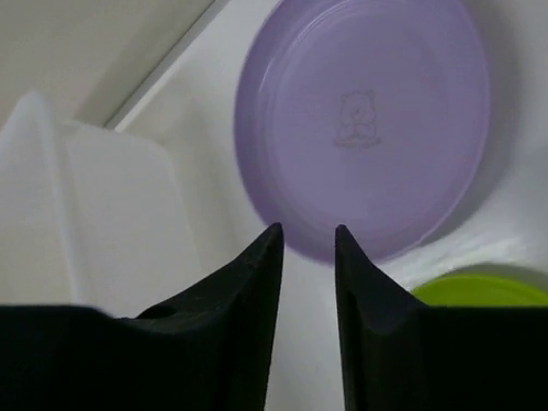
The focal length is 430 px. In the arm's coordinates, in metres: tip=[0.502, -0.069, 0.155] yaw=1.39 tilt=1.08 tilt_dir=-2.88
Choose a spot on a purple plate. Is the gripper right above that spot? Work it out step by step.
Purple plate: at (365, 98)
Going straight down, the gripper lands at: (457, 219)
Error right in the image ≈ -0.061 m
Error up in the image ≈ 0.080 m
Image right, in the arm's axes = (cos(yaw), sin(yaw)) = (cos(1.39), sin(1.39)) = (0.180, 0.984)
Image up, in the arm's axes = (-sin(yaw), cos(yaw)) = (-0.984, 0.180)
Move = error right × image right + error up × image up = -0.061 × (0.180, 0.984) + 0.080 × (-0.984, 0.180) = (-0.090, -0.046) m
New position = tip + move = (0.502, -0.069) + (-0.090, -0.046) = (0.412, -0.115) m
Distance to move = √((-0.090)² + (-0.046)²) = 0.101 m
Lined up (within 0.02 m)? 0.101 ≥ 0.02, so no
